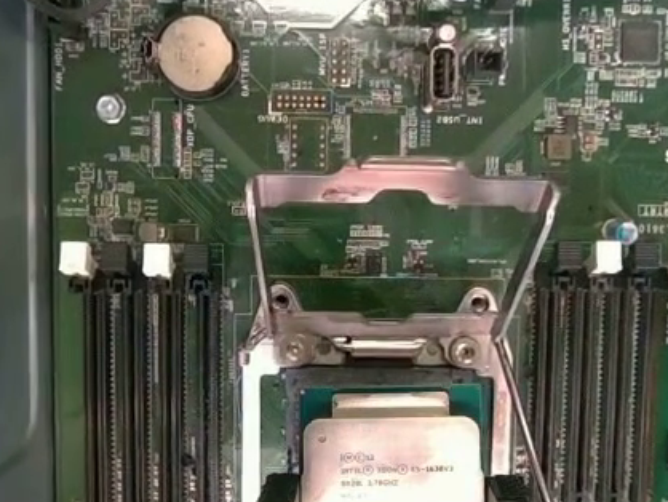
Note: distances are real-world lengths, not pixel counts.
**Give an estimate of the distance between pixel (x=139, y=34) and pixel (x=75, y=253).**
Close to 62 millimeters.

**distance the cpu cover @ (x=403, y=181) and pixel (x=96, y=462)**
~116 millimeters

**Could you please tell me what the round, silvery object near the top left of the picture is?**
It is a coin cell battery fitted on the board.

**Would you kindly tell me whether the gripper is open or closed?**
The gripper appears to be open, with its two dark tips apart at the bottom of the picture.

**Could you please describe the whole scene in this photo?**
The photo looks down on a green computer motherboard with a processor at the bottom centre and a raised metal frame above it. Banks of dark memory slots with black and white latches stand on both sides. Small electronic parts and connectors are scattered across the upper part of the board.

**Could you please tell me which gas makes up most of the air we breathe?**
Nitrogen

